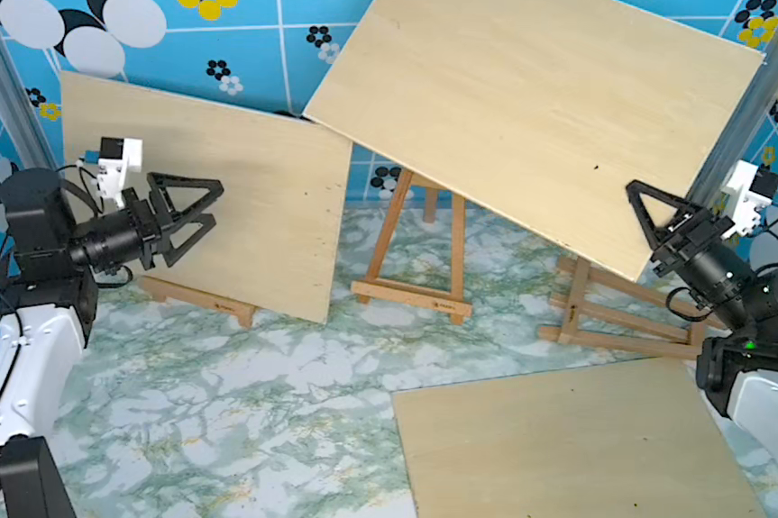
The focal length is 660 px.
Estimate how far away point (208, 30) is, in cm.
100.9
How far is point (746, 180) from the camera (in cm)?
70.1
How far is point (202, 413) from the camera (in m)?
0.97
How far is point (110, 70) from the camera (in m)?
1.05
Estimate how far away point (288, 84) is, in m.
1.08
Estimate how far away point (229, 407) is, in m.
0.97
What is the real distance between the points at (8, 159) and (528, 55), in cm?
83.6
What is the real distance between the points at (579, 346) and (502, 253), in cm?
21.1
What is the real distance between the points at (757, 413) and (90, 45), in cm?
98.7
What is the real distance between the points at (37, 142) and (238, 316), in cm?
46.7
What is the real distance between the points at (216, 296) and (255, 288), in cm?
7.2
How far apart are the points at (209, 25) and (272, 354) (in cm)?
50.9
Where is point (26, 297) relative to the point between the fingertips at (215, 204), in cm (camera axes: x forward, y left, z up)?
-14.6, 15.1, -10.1
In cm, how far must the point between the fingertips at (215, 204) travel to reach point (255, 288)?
24.7
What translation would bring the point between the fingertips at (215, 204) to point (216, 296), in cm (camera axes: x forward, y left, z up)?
25.3, 4.5, -12.0
